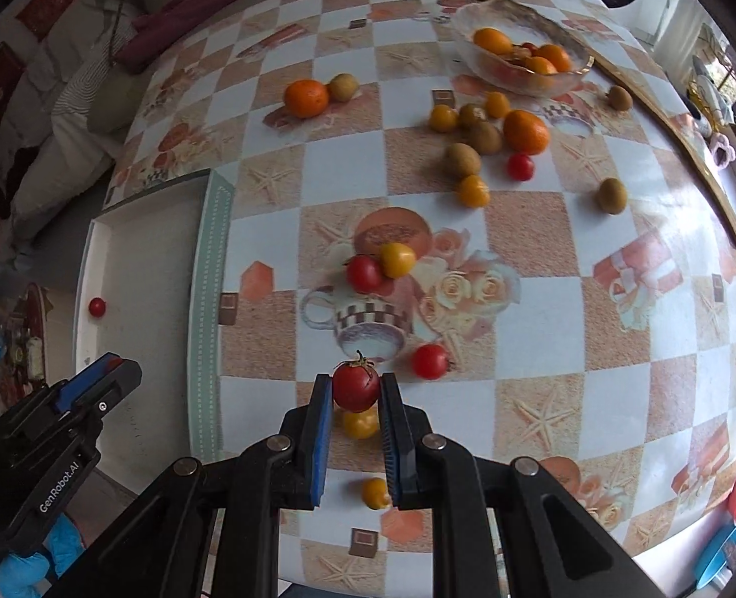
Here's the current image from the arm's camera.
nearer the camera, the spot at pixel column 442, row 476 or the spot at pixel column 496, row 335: The spot at pixel column 442, row 476
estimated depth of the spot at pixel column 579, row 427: 0.158 meters
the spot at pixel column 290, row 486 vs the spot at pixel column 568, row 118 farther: The spot at pixel column 568, row 118
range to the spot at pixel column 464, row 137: 0.205 meters
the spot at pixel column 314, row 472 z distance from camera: 0.066 meters
